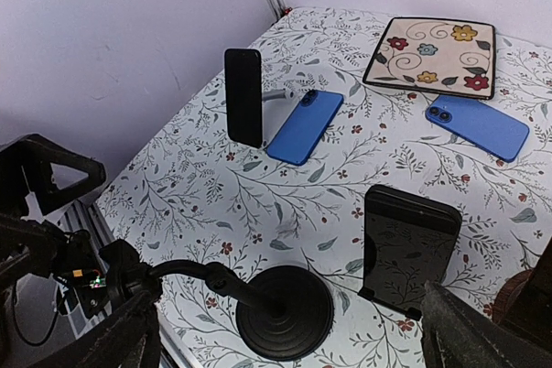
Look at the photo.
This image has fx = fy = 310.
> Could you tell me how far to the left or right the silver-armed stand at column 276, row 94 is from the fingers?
0.6 inches to the left.
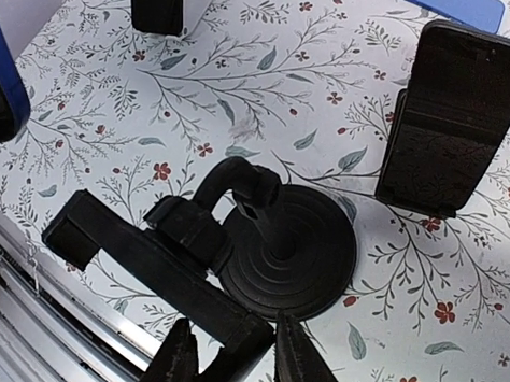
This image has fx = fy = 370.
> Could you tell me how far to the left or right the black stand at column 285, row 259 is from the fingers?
1.6 inches to the right.
